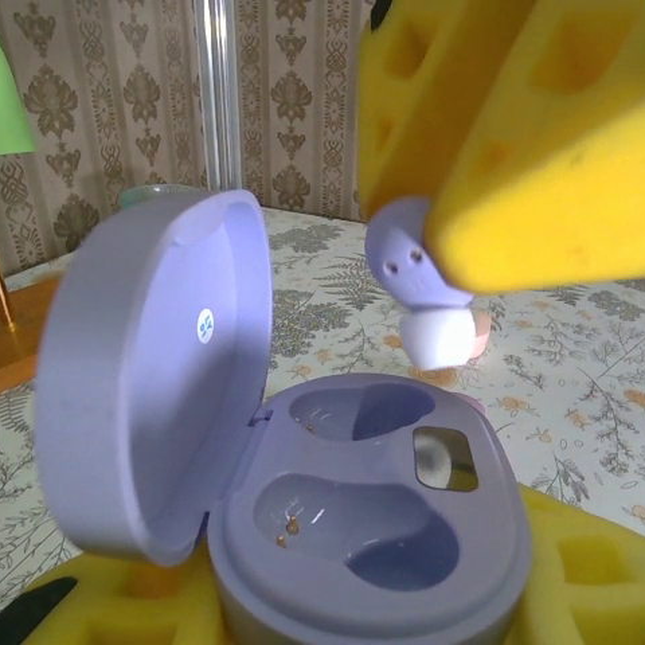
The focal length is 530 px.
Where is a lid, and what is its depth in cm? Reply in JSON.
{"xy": [155, 346], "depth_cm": 6.4}
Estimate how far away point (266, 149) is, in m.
0.832
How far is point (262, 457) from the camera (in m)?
0.072
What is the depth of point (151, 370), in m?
0.063
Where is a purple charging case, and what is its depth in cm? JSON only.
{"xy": [355, 504], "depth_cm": 6.7}
